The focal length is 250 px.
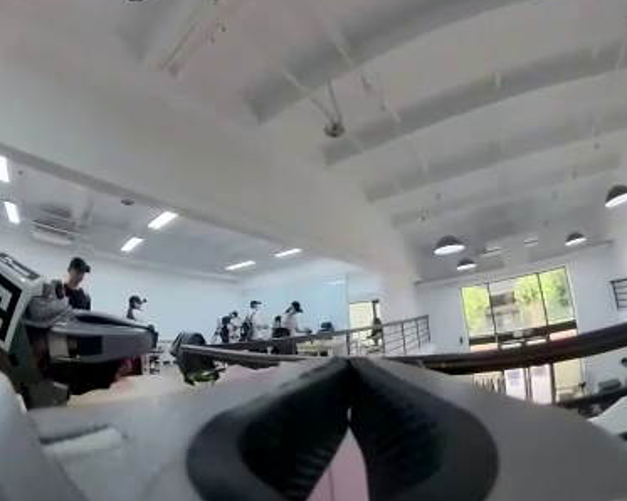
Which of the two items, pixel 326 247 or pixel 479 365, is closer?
pixel 479 365

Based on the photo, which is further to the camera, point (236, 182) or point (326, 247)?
point (326, 247)

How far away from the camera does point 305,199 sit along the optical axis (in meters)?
3.79

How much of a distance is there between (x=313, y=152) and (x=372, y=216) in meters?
2.16

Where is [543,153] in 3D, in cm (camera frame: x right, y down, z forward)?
(416.1, -173.6, 328.7)

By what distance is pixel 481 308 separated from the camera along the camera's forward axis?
6048 millimetres

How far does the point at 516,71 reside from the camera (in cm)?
214.2

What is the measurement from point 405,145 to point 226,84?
110.11 inches

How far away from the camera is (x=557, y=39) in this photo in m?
1.53

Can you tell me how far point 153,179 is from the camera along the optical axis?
2090 millimetres

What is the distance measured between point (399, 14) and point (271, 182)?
2440 millimetres

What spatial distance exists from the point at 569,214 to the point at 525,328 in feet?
10.93

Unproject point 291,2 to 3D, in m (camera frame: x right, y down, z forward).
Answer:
(-0.273, -2.141, 1.651)

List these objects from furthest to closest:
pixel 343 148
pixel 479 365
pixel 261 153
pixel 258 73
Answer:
pixel 343 148 → pixel 261 153 → pixel 258 73 → pixel 479 365

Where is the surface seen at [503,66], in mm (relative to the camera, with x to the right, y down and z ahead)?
(2282, -2277, 2120)

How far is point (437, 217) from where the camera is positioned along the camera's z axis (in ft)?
18.56

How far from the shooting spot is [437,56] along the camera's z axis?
7.162 ft

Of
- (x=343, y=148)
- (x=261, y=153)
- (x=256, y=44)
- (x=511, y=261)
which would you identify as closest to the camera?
(x=256, y=44)

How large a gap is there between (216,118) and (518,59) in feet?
12.25

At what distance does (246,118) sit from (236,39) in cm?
101.7

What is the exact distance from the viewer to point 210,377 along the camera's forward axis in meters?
1.51

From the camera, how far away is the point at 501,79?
7.710ft
